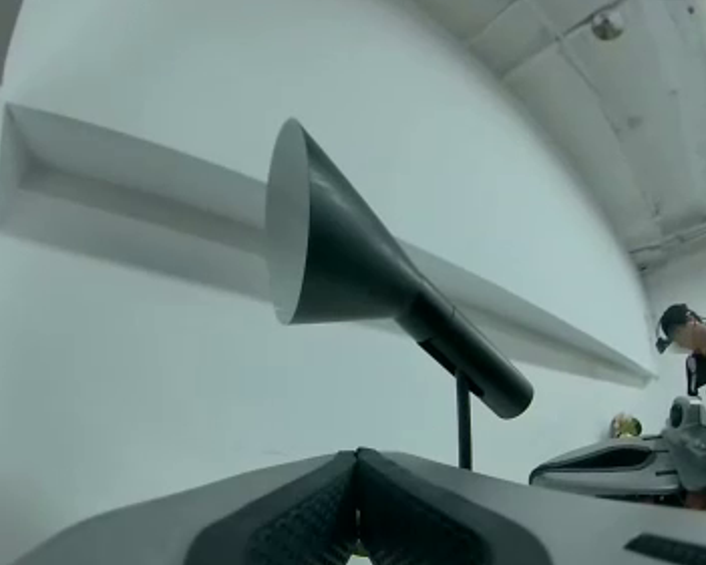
depth at point x=411, y=445 - 0.671 m
depth reading for point x=129, y=481 - 0.347 m
point x=365, y=381 depth - 0.658 m
